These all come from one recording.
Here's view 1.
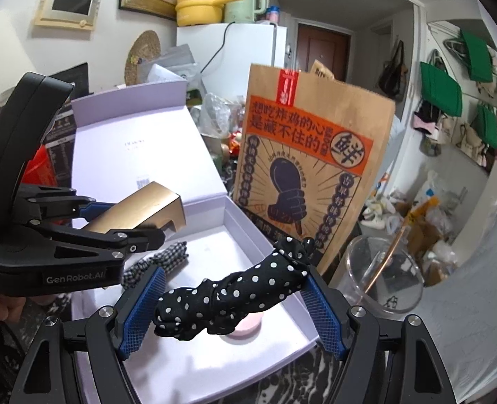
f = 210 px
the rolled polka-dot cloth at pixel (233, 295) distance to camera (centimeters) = 9.1
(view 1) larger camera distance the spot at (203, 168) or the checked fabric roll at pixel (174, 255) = spot at (203, 168)
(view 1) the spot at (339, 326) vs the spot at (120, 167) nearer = spot at (339, 326)
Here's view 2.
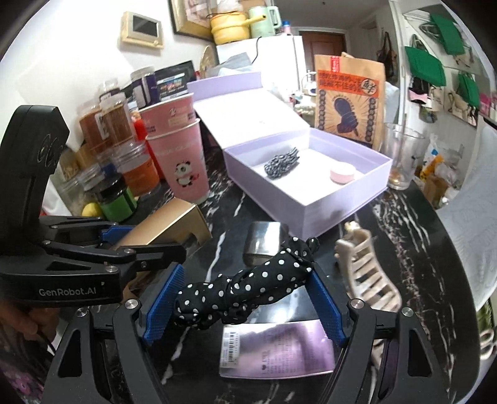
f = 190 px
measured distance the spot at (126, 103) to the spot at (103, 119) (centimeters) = 5.9
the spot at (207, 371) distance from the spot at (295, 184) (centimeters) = 29.7
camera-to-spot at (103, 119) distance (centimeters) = 27.3
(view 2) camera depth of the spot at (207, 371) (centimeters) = 12.2
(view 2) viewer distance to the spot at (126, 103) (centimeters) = 28.7
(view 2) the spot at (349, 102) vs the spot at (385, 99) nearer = spot at (385, 99)
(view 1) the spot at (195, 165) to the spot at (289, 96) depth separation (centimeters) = 11.9
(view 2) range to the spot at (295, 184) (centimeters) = 31.8
